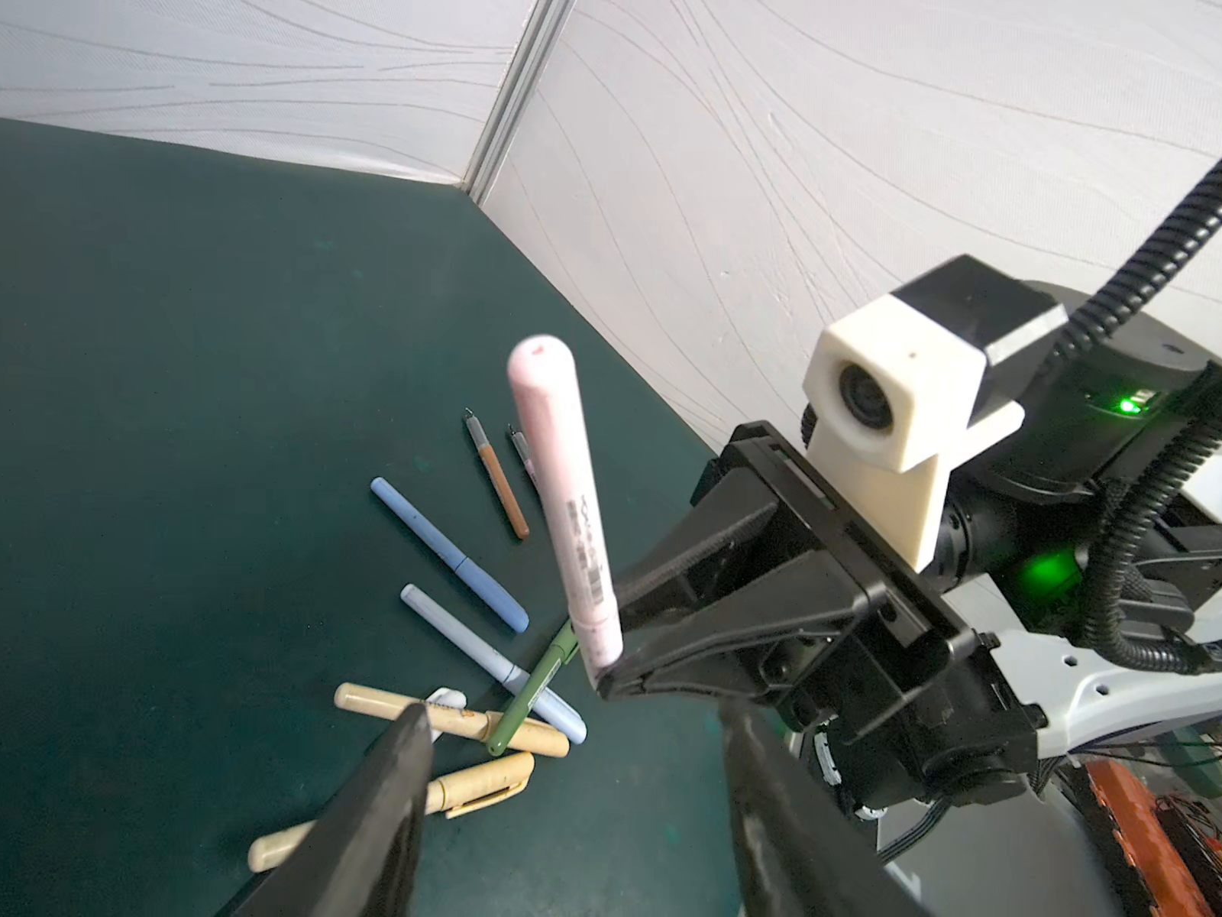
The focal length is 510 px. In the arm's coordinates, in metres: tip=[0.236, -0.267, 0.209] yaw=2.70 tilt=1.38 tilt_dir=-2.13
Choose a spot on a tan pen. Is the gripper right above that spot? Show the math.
Tan pen: at (473, 425)
Where the gripper would land: below the picture
Offset right in the picture ≈ 0.018 m
Offset up in the picture ≈ 0.307 m
Picture right, in the arm's axes = (cos(yaw), sin(yaw)) = (cos(2.70), sin(2.70)) = (-0.904, 0.427)
Picture up, in the arm's axes = (-sin(yaw), cos(yaw)) = (-0.427, -0.904)
Move = offset right × picture right + offset up × picture up = 0.018 × (-0.904, 0.427) + 0.307 × (-0.427, -0.904) = (-0.147, -0.270) m
Target = tip + move = (0.236, -0.267) + (-0.147, -0.270) = (0.089, -0.537) m
Length of the move = √((-0.147)² + (-0.270)²) = 0.307 m
Lined up (within 0.02 m)? 0.307 ≥ 0.02, so no
